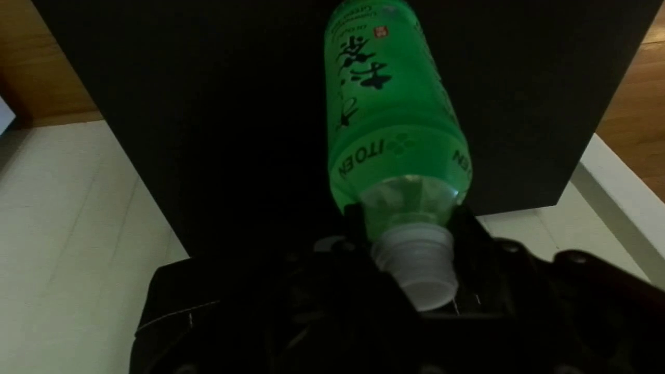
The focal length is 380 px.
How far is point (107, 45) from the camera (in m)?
0.322
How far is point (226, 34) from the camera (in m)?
0.324
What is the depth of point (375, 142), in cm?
16.1
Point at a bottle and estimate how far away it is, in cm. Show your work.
Position in the image: (398, 148)
Edge pixels: (329, 157), (468, 152)
Span in pixels = sqrt((468 - 329)**2 + (157 - 152)**2) = 139 px
Real span ~ 6.2 cm
Depth = focal length * real span / span in pixels = 380 * 6.2 / 139 = 16.9 cm
